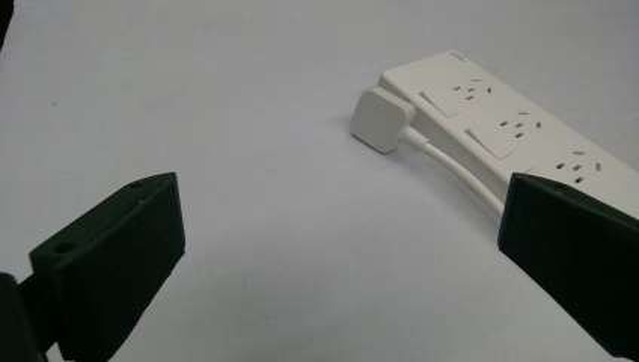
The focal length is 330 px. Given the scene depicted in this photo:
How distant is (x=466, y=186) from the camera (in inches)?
7.88

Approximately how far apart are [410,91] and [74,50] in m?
0.272

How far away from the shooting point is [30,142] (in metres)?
0.203

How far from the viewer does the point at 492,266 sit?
183 mm

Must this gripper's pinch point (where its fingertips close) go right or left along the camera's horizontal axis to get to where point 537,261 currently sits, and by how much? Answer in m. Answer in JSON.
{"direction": "right", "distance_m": 0.044}

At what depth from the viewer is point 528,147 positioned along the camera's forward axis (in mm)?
212

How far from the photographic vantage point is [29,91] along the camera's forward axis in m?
0.232

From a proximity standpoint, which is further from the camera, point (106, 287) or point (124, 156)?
point (124, 156)

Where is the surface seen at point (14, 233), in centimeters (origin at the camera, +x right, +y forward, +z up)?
(-15.6, 16.6, -2.6)

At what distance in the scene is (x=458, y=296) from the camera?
0.170m

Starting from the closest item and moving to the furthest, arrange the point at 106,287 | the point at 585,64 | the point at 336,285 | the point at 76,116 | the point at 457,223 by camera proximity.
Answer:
the point at 106,287 < the point at 336,285 < the point at 457,223 < the point at 76,116 < the point at 585,64

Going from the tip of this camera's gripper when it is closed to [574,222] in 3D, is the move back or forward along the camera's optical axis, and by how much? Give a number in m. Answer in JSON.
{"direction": "back", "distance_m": 0.040}

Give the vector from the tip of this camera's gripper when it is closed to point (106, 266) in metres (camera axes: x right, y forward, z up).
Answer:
(-0.051, -0.050, -0.014)

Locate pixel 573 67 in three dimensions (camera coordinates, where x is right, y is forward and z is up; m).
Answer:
(0.262, 0.335, 0.118)

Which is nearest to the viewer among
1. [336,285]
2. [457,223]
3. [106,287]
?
[106,287]

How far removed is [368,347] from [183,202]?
0.126 m

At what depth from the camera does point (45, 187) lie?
0.185m

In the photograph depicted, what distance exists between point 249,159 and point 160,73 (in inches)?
4.60

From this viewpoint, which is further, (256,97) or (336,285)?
(256,97)

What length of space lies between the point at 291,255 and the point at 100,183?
0.121 meters

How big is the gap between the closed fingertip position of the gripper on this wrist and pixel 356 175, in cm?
10.4

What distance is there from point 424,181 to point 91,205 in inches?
7.87

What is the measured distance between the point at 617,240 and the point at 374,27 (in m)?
0.328

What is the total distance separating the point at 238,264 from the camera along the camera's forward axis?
16.9 cm

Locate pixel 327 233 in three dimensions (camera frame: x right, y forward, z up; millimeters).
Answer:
(5, 186, -29)

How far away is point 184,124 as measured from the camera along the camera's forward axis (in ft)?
0.745

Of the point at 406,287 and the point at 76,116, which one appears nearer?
the point at 406,287
